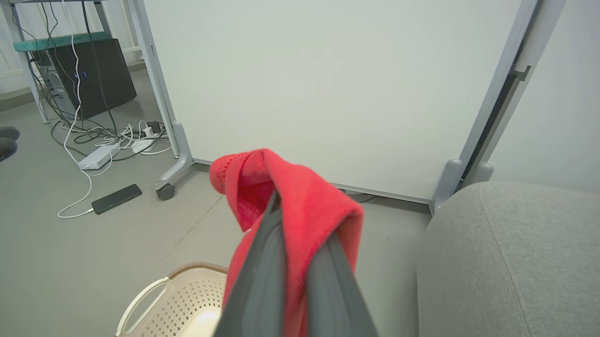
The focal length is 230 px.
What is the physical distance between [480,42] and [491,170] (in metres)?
0.35

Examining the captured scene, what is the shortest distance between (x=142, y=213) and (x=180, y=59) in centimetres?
54.2

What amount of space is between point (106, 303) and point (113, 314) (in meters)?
0.04

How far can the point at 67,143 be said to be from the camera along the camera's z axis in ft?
4.04

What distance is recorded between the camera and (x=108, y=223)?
75.9 cm

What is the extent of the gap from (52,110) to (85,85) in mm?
338

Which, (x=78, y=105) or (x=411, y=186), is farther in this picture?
(x=78, y=105)

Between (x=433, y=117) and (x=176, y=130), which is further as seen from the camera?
(x=176, y=130)

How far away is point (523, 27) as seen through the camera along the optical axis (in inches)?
17.35

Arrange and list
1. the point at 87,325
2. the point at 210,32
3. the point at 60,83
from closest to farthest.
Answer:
1. the point at 87,325
2. the point at 210,32
3. the point at 60,83

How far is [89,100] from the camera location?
5.126ft

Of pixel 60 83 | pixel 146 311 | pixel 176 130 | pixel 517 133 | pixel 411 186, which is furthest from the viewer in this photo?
pixel 60 83

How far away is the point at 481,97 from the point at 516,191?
291 mm

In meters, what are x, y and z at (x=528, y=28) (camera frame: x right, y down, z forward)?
(0.491, -0.295, 0.446)

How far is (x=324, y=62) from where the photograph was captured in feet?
1.98

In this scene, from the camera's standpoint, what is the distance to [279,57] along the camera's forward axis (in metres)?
0.63

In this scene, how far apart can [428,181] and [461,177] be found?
0.294 feet

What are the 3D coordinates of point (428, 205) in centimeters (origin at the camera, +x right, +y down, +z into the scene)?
(47.8, 14.0, 82.2)

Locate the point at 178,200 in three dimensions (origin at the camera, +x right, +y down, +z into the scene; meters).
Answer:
(-0.445, 0.123, 0.854)

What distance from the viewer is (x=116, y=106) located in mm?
1813

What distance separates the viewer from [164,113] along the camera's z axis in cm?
99.9

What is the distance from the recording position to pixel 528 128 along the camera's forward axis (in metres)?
0.54

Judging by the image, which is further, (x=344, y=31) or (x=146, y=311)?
(x=344, y=31)
